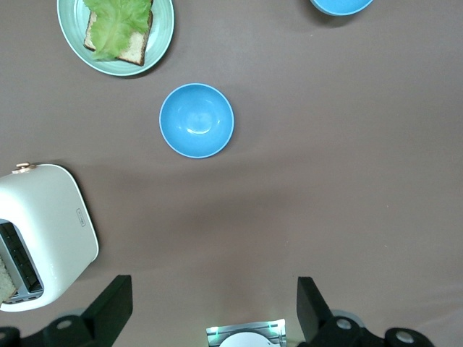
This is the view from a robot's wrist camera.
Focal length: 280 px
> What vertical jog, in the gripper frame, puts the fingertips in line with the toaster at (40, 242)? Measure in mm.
down by 70
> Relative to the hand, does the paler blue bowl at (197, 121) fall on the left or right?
left
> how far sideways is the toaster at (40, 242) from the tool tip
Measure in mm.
left by 305
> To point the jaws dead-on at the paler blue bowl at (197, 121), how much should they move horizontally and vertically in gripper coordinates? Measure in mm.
left by 62; up by 137
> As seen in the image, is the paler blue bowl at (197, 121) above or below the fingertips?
above
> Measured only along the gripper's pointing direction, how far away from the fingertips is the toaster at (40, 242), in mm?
281
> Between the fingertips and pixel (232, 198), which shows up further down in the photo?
the fingertips
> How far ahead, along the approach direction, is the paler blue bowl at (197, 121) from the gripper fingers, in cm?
40.0
